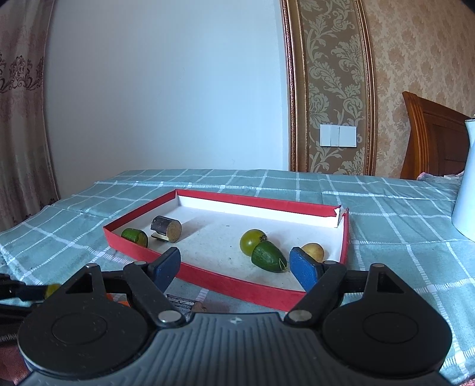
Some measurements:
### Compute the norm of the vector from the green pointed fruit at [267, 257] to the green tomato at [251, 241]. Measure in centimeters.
3.2 cm

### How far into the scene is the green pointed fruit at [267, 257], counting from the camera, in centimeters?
23.2 cm

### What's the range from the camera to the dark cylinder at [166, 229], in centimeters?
28.7 cm

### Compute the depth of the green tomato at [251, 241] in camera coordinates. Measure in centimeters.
25.7 cm

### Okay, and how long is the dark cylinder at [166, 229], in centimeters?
4.6 cm

